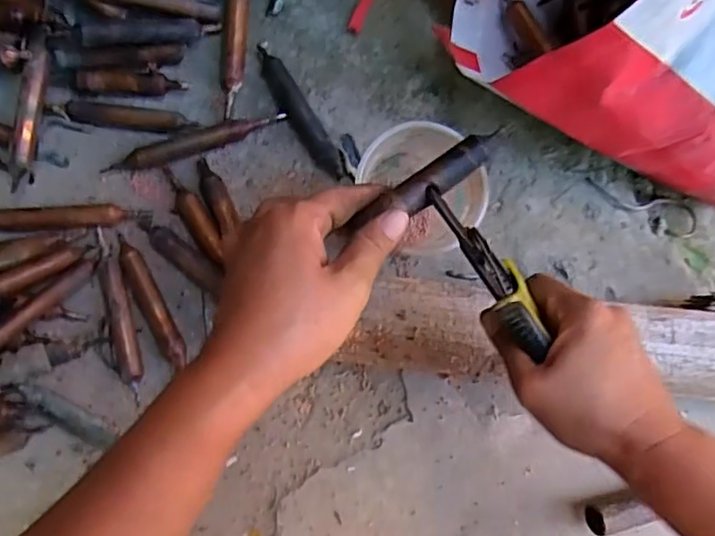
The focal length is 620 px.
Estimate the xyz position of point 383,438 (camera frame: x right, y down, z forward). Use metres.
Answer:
(0.022, 0.144, 0.527)

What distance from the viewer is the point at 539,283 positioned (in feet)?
1.272

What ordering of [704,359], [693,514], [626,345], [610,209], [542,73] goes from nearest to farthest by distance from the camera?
[693,514] < [626,345] < [542,73] < [704,359] < [610,209]

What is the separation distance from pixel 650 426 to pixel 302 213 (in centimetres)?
21.5

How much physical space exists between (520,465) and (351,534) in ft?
0.506

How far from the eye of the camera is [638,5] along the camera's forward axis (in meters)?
0.386

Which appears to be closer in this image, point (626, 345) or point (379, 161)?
point (626, 345)

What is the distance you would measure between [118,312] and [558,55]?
0.383 meters

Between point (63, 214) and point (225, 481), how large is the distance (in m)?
0.256

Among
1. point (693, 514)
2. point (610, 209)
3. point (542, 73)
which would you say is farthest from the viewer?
point (610, 209)

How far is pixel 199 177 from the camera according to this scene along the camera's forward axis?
530mm

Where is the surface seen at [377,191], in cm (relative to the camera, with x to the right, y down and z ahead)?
(1.1, -4.2, 34.7)

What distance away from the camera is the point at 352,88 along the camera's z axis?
556 mm

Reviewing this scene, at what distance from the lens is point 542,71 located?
445mm

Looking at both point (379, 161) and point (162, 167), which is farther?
point (162, 167)

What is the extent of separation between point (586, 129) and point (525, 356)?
0.223 meters

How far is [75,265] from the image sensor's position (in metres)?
0.501

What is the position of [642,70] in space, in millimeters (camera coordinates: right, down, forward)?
(195, -136, 434)

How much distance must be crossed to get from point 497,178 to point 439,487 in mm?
274

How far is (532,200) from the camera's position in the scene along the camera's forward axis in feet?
1.848

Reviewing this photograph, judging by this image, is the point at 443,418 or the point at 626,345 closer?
the point at 626,345

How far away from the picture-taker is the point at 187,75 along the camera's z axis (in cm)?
53.9

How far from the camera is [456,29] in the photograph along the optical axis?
536mm
